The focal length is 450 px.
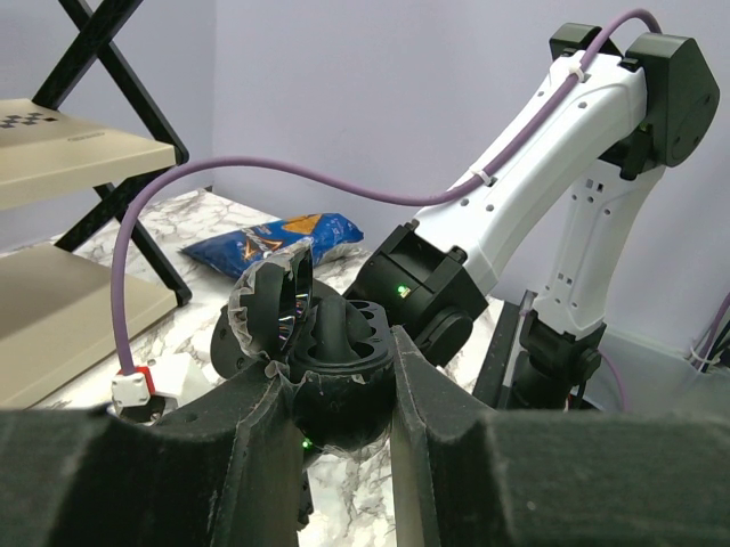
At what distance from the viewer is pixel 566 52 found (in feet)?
1.05

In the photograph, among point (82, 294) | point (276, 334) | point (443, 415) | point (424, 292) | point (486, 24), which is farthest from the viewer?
point (486, 24)

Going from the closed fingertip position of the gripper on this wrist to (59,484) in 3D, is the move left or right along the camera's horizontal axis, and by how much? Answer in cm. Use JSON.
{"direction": "left", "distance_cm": 1.6}

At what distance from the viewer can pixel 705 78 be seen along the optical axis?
312mm

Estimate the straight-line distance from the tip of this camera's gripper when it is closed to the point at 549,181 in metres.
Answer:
0.22

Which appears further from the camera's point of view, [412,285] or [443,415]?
[412,285]

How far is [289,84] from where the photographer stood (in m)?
0.88

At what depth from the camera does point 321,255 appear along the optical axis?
0.76 metres

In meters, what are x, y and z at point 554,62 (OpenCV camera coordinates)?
(0.136, -0.158, 0.322)

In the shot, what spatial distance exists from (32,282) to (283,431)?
25.31 inches

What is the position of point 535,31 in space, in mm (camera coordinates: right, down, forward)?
(255, -377, 673)

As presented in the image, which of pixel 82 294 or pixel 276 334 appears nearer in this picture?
pixel 276 334

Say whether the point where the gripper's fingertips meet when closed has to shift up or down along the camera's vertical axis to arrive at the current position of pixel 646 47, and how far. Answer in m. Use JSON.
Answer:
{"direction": "up", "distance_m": 0.168}

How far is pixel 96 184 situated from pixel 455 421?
1.523ft

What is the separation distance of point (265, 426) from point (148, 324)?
556 millimetres

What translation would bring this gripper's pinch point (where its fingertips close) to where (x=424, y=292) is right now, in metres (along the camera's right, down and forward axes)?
(0.042, -0.010, 0.130)

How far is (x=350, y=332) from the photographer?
0.13 m

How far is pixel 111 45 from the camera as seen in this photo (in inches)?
19.76

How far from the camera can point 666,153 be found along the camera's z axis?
33.7 cm

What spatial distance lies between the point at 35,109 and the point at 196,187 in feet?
1.54

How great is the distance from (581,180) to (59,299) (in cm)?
61.2

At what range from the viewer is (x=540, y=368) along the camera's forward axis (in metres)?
0.55

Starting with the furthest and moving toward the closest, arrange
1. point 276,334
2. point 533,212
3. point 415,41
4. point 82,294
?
1. point 415,41
2. point 82,294
3. point 533,212
4. point 276,334

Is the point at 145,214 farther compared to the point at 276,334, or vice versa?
the point at 145,214

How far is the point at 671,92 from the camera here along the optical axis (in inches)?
11.63

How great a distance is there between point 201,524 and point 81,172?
17.66 inches

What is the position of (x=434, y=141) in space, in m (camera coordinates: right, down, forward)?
(0.119, -0.247, 0.804)
